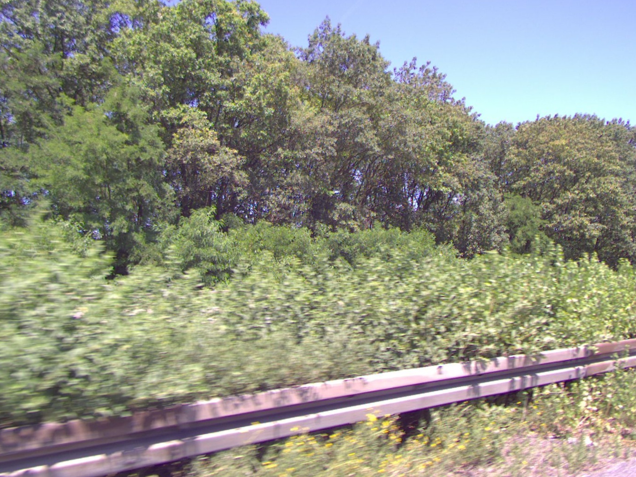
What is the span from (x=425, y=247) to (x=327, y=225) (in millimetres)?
7982

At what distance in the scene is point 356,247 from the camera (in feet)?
110

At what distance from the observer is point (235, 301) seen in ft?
12.4

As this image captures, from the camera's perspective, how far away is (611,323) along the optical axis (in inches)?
204

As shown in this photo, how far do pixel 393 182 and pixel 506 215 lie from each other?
1695cm

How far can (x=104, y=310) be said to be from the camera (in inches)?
92.3

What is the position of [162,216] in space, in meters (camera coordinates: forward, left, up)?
(30.83, 10.73, 1.49)

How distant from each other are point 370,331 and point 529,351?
1567mm

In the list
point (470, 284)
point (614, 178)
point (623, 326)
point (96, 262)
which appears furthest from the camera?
point (614, 178)

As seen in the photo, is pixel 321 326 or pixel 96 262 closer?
pixel 96 262

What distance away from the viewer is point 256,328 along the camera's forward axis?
3.34 metres

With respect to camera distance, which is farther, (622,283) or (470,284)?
(622,283)

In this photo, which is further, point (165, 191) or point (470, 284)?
point (165, 191)

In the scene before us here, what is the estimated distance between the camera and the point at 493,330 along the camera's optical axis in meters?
3.73

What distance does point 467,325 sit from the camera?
3.47 meters

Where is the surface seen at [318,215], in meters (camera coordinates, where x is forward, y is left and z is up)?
(40.39, 0.01, 1.91)

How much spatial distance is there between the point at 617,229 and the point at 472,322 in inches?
2454

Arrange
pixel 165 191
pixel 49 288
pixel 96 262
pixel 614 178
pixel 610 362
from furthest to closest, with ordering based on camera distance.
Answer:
1. pixel 614 178
2. pixel 165 191
3. pixel 610 362
4. pixel 96 262
5. pixel 49 288

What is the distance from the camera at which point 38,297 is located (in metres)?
2.08

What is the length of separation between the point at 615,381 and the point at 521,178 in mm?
56339

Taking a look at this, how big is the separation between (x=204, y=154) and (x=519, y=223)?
3830 cm

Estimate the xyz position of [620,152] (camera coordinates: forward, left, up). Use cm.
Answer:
(5978, -3703, 1017)

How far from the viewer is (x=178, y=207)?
31197mm
